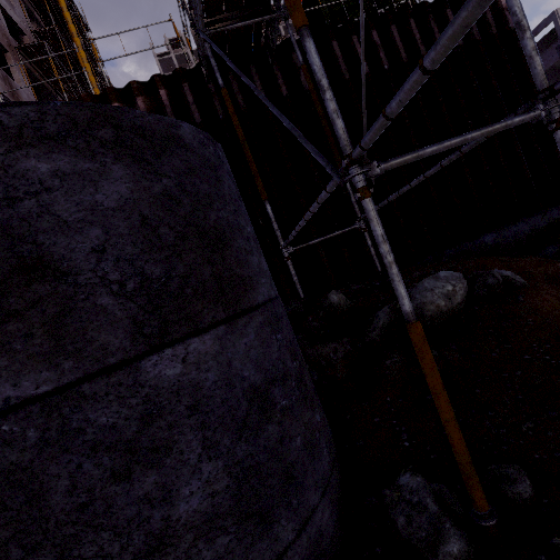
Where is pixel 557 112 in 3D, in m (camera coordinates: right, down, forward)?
(1.90, -1.15, 2.37)

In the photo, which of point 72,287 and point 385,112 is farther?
point 72,287

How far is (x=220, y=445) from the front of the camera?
216 cm

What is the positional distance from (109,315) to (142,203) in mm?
708

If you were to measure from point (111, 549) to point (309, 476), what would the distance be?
131 centimetres

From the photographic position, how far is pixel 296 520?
2.37m

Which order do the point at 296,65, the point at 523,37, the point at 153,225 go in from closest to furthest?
the point at 153,225 → the point at 523,37 → the point at 296,65

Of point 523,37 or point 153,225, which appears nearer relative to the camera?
point 153,225

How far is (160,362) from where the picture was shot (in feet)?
6.80

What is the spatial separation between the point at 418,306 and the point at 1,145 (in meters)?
4.21

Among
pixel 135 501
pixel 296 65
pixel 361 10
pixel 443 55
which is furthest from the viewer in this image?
pixel 296 65

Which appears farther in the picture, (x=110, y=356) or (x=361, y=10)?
(x=361, y=10)

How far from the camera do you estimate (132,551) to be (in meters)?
1.87

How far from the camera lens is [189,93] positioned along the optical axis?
25.3ft

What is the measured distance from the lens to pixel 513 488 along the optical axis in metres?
2.49

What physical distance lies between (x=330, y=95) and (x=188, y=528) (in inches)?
105

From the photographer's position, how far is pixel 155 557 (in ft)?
6.22

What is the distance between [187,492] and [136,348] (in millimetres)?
862

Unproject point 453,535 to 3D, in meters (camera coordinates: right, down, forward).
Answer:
(1.15, 1.68, 2.27)

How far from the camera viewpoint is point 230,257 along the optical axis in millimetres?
2654

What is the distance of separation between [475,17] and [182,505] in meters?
2.50

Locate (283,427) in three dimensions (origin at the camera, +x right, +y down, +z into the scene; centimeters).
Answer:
(3, 106, 254)

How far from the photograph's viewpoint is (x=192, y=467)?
205 centimetres
